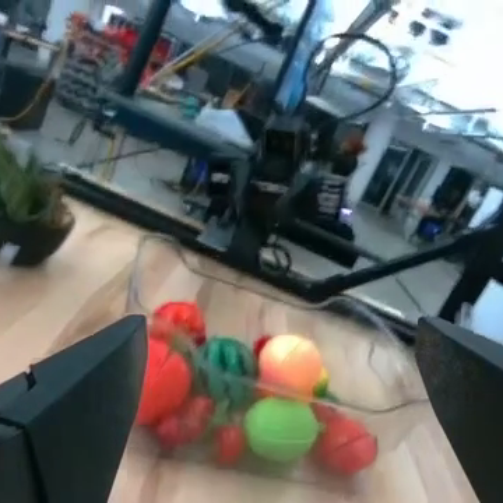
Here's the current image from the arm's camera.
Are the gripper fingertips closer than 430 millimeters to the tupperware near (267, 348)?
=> Yes
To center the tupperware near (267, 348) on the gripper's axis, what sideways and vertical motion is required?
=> Right 9 millimeters and down 136 millimeters
